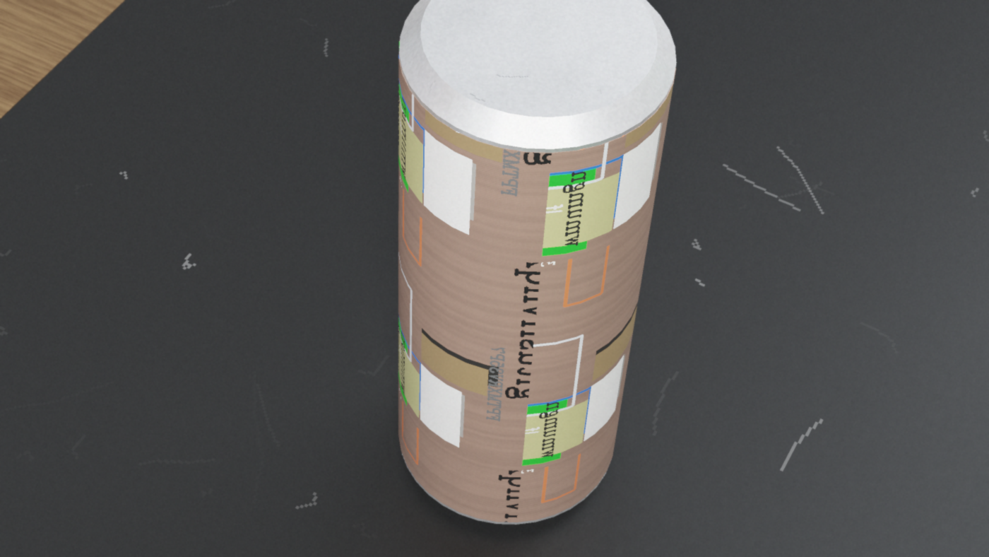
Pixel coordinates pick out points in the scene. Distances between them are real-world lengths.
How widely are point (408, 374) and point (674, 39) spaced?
0.183 metres

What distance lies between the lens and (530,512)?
16.23 inches

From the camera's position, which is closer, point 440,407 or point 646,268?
point 440,407

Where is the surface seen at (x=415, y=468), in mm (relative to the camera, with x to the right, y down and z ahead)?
(-19, 45, 419)

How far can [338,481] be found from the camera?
1.398 feet

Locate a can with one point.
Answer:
(523, 242)

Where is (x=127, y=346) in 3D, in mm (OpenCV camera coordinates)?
(-94, 17, 450)

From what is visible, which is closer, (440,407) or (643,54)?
(643,54)

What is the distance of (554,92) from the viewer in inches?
12.73

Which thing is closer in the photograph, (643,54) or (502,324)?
(643,54)

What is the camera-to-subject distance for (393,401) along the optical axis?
0.442 meters

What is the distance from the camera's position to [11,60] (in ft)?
5.704

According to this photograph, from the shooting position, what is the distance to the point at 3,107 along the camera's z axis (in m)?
1.696

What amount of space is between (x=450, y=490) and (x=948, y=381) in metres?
0.136

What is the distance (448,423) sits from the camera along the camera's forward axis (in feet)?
1.286

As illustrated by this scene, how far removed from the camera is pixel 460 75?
1.067ft

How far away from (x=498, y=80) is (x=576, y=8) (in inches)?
1.01
